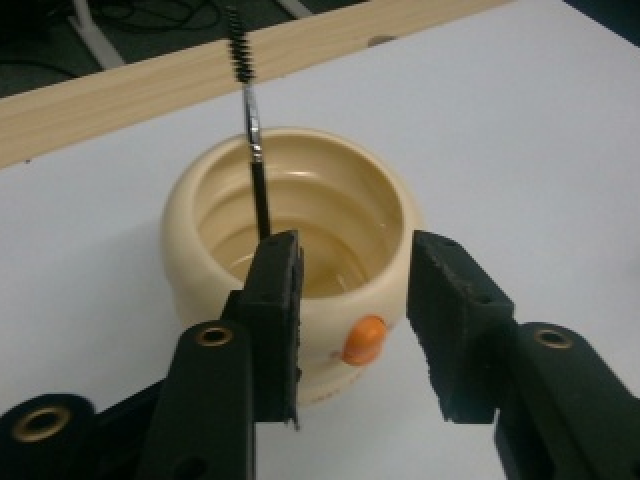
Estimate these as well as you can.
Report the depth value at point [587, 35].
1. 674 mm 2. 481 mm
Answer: 2
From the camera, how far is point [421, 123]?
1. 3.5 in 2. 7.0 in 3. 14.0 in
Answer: 3
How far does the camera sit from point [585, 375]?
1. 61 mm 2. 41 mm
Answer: 1
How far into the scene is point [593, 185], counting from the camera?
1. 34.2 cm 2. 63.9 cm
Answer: 1
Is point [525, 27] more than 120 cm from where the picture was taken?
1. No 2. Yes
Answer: 1
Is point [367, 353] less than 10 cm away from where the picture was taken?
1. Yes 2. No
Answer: 2
